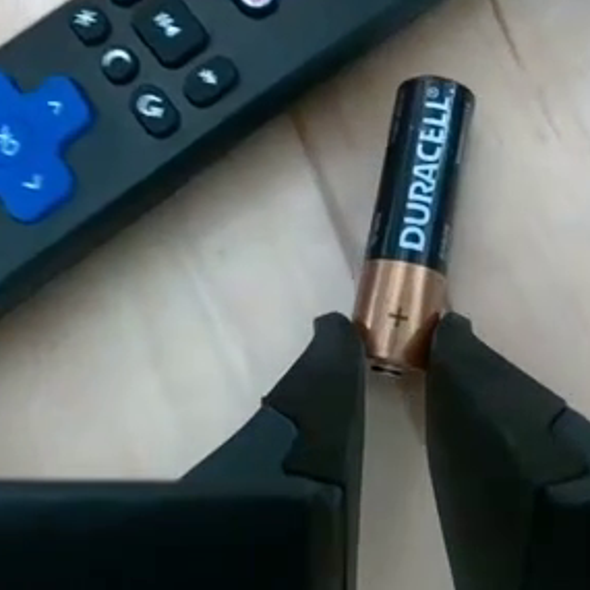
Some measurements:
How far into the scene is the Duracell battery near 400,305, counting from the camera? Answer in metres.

0.101 metres

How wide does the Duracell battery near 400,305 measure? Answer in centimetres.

1.2 centimetres

